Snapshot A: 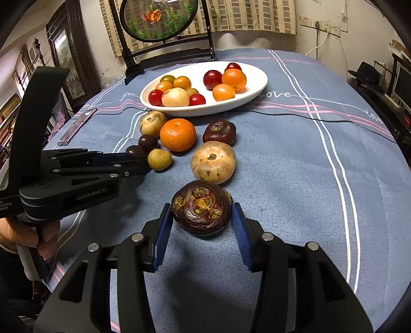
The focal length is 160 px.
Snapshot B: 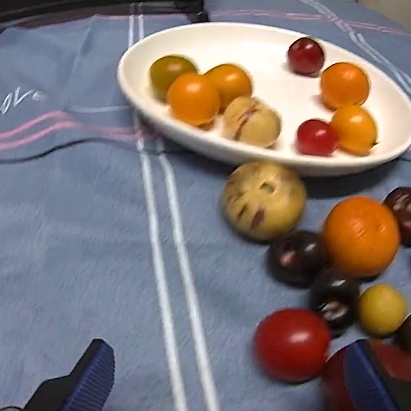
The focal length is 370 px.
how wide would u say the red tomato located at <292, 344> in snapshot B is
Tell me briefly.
Best guess: 32 millimeters.
